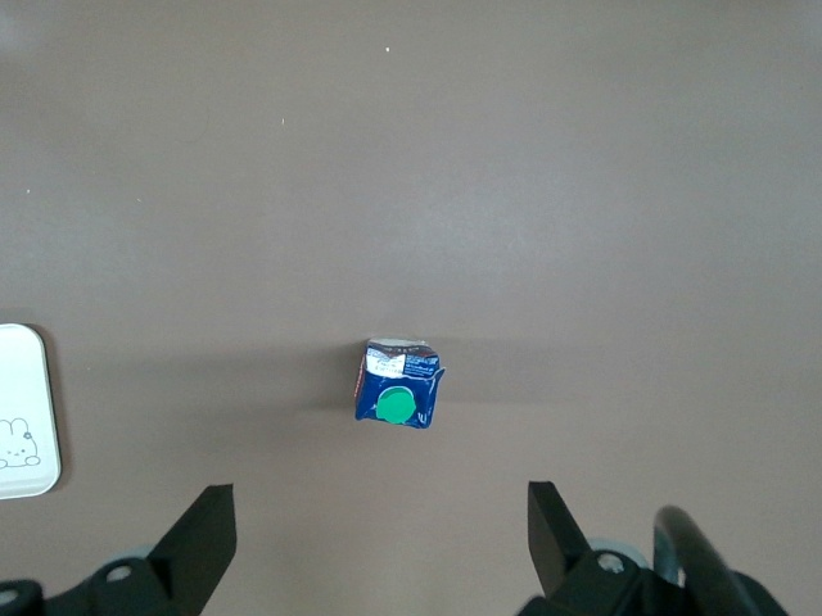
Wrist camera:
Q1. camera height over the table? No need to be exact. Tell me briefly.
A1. The lens's height over the table is 63 centimeters.

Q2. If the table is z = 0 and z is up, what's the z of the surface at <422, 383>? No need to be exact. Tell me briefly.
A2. The surface at <422, 383> is 20 centimeters above the table.

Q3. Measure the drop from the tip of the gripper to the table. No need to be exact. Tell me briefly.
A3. To bring its tips level with the table, the hand must descend 47 centimeters.

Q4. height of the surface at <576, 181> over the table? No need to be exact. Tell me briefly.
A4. Measured up from the table, the surface at <576, 181> is at 0 centimeters.

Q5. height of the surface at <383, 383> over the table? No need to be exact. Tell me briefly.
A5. Relative to the table, the height of the surface at <383, 383> is 21 centimeters.

